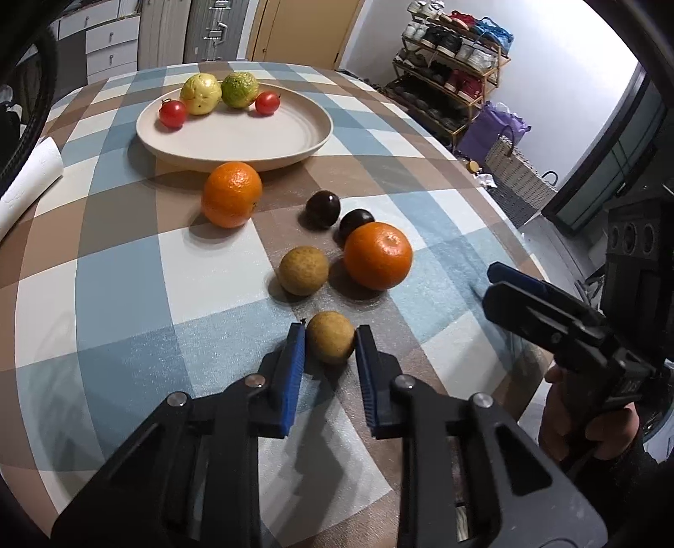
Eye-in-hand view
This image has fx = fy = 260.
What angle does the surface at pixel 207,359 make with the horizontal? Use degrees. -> Approx. 0°.
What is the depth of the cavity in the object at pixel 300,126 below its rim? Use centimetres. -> Approx. 2.5 cm.
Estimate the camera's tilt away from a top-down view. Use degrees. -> Approx. 38°.
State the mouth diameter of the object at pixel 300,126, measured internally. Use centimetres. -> Approx. 17.8 cm.
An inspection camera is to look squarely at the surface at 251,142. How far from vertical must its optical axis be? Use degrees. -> Approx. 1°.
